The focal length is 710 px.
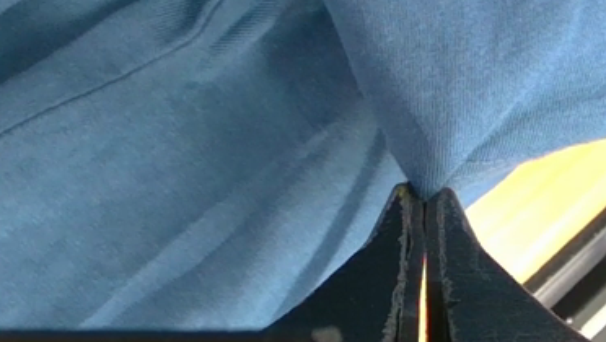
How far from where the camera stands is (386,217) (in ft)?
0.400

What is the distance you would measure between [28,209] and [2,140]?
1.9 centimetres

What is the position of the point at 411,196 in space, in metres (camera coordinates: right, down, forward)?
(0.021, 0.005, 0.132)

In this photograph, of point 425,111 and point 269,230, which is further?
point 269,230

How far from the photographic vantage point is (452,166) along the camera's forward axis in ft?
0.413

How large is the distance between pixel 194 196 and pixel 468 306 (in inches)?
3.48

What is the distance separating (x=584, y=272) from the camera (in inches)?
10.53

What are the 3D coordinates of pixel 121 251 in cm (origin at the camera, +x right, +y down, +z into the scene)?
(-3.7, 1.7, 15.9)

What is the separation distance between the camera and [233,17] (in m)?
0.143

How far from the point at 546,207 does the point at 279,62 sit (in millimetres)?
125

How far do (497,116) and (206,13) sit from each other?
59mm

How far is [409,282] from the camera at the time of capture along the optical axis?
0.307ft

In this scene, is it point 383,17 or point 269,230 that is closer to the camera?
point 383,17

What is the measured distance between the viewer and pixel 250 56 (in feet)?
0.500

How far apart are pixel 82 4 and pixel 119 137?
0.027m

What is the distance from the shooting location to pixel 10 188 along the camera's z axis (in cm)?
14.1

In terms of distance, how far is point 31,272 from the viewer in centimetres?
15.5

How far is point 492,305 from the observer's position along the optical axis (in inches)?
3.28

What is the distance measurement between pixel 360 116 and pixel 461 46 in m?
0.044

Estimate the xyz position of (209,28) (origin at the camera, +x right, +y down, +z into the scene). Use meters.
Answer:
(-0.017, -0.028, 0.139)
